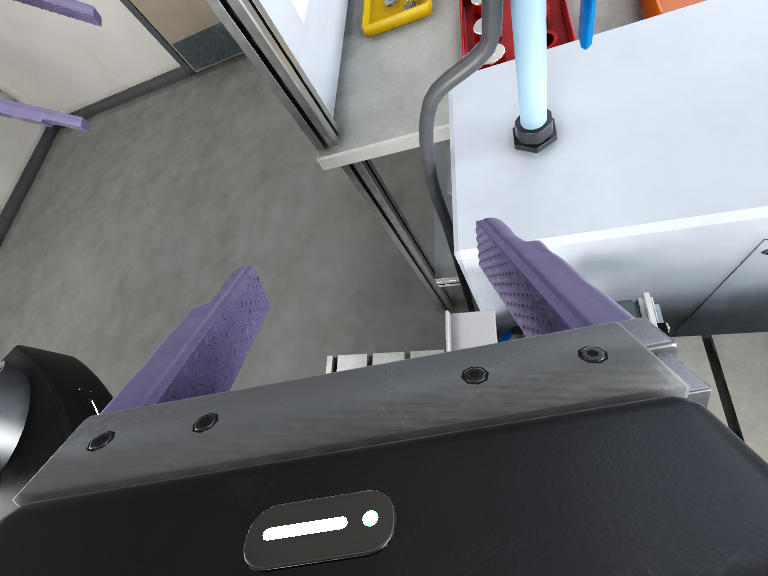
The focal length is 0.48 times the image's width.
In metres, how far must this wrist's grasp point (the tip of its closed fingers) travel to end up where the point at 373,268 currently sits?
1.31

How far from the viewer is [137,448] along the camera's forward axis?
0.07 metres

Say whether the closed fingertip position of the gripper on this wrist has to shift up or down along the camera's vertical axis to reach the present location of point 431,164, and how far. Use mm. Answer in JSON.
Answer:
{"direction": "up", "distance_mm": 115}

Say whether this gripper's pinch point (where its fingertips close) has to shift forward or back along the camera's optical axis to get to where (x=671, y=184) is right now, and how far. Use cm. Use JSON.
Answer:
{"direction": "forward", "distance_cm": 10.8}

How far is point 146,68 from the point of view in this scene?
105.90 inches

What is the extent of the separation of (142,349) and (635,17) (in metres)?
2.06

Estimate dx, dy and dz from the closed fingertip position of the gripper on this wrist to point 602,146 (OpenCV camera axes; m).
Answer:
(0.195, -0.110, 0.142)

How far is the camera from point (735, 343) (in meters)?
0.35

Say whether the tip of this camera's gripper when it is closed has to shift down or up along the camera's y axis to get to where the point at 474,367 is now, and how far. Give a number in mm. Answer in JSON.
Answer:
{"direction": "down", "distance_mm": 25}

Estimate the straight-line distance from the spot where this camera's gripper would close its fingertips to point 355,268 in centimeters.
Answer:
134.4

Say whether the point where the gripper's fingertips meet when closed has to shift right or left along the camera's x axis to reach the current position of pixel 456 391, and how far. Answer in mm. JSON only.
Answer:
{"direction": "right", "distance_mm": 20}

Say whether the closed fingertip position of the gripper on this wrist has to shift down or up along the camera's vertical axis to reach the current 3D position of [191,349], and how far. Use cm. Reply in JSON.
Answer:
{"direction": "down", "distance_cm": 3.0}

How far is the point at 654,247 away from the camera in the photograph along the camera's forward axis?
1.017ft

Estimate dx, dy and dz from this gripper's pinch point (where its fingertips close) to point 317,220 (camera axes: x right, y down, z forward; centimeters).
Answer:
(-28.9, -29.0, 151.9)

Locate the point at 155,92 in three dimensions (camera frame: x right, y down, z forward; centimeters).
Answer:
(-169.2, -144.7, 282.8)

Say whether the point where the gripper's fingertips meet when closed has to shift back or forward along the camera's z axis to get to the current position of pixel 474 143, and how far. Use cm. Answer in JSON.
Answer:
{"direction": "forward", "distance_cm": 19.4}

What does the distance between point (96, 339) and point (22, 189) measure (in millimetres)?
1943

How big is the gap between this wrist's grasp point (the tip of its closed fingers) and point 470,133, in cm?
26.5

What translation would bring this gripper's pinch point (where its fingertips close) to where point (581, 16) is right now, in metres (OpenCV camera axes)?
(0.141, -0.173, 0.074)

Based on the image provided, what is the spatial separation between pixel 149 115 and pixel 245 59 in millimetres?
830
